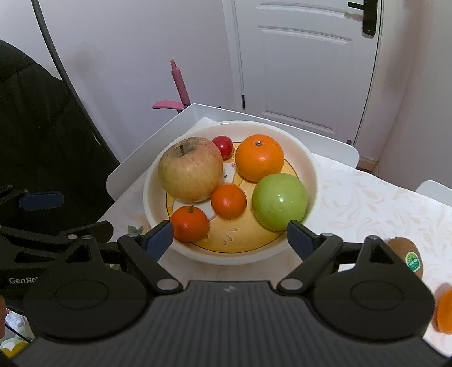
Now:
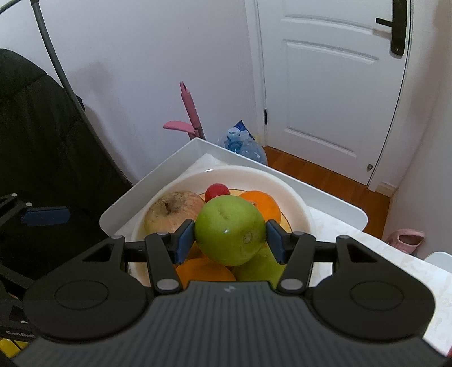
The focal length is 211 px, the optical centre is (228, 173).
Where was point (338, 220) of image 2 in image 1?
[333, 161]
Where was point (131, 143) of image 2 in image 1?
[117, 130]
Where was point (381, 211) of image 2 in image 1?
hidden
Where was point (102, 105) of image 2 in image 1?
[88, 93]
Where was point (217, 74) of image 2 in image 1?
[196, 60]
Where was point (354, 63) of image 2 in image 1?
[329, 45]
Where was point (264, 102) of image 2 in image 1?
[242, 88]
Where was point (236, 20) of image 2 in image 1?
[213, 9]
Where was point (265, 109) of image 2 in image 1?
[242, 94]
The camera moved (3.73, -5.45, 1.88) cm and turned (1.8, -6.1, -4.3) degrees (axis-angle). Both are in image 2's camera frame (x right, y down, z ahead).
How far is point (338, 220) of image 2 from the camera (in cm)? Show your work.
Same point in image 1: (333, 161)
Lens distortion: too large to triangulate
Depth ≈ 22.7 cm
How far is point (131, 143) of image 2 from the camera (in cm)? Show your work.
Same point in image 1: (117, 130)
Lens distortion: too large to triangulate
Depth ≈ 72.8 cm
